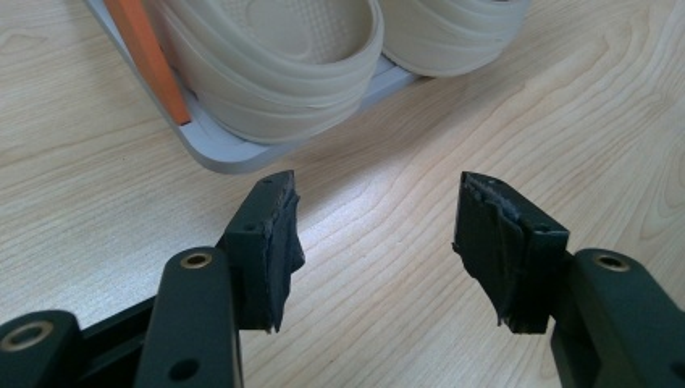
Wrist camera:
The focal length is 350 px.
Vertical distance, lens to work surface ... 6 inches
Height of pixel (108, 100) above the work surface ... 0 inches
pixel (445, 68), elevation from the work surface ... 1 inch
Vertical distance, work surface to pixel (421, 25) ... 2 inches
